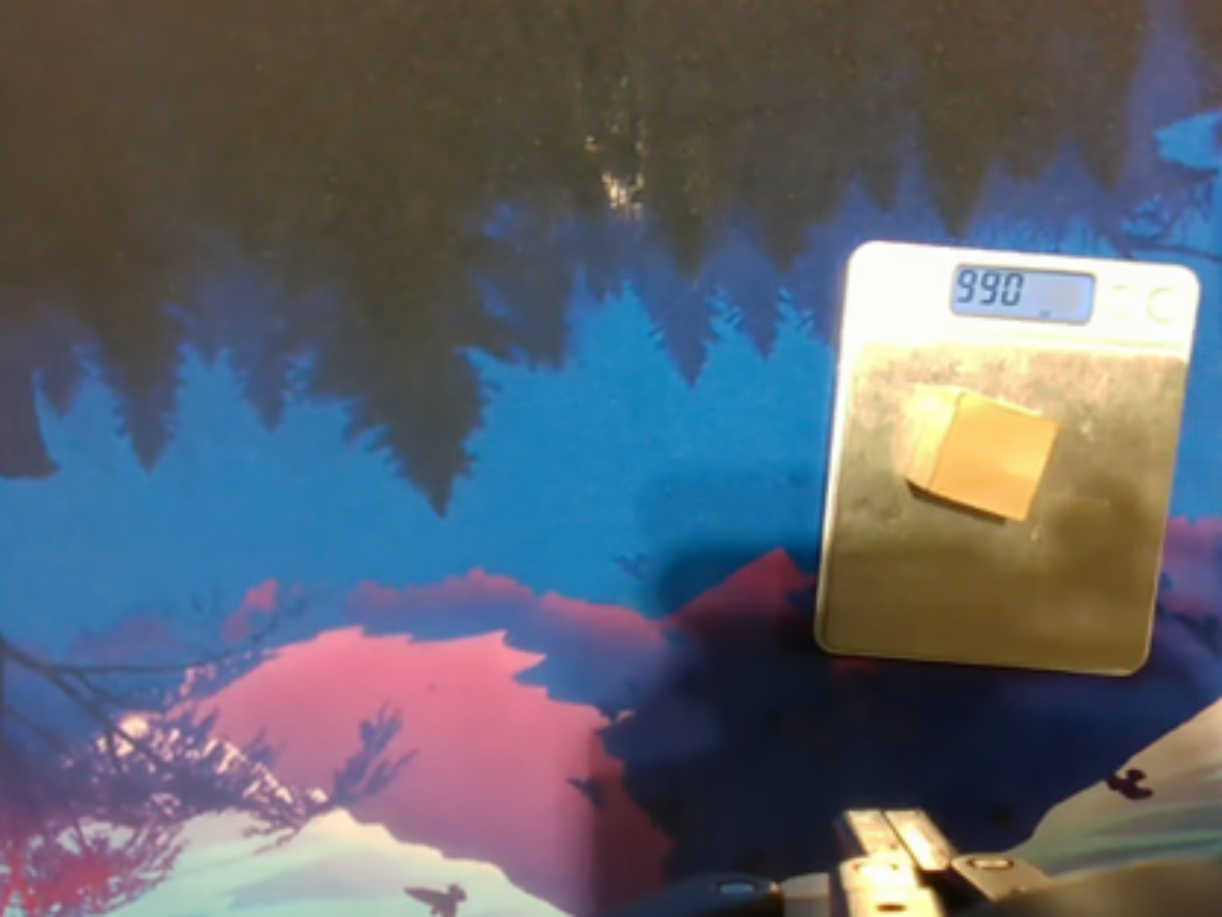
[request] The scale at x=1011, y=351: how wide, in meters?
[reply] about 0.104 meters
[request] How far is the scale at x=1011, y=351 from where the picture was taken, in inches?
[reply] about 15.9 inches
